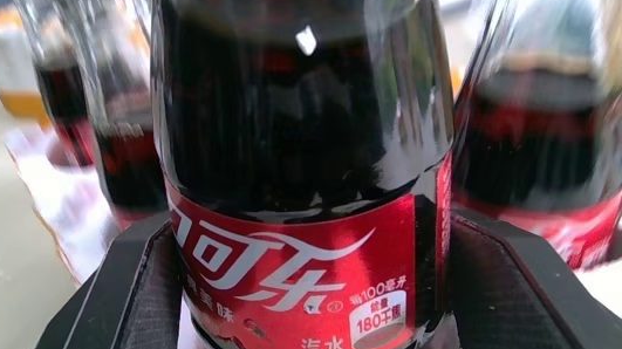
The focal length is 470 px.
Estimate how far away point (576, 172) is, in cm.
11.7
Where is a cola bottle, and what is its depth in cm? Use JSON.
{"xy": [268, 198], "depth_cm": 6.4}
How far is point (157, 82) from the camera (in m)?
0.073
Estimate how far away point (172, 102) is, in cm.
7.0
